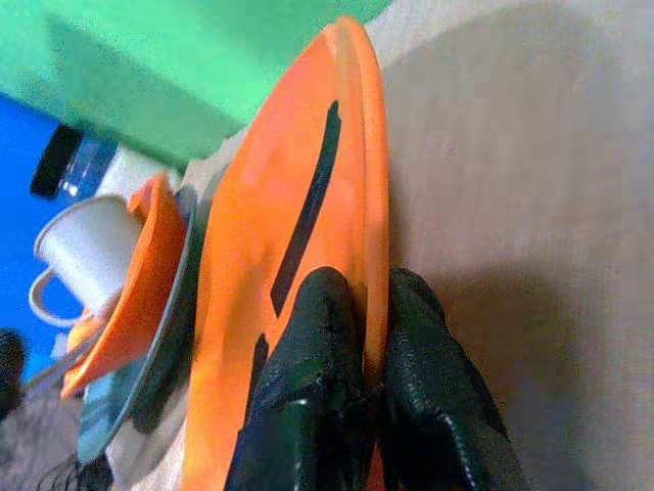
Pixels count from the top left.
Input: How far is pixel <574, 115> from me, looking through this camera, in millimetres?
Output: 123 millimetres
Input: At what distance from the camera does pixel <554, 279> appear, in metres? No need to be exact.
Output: 0.11 metres
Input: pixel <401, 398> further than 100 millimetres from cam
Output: no
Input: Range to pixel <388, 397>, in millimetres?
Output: 66 millimetres
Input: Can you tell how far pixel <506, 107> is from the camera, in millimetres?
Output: 145 millimetres
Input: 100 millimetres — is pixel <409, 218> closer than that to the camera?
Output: no
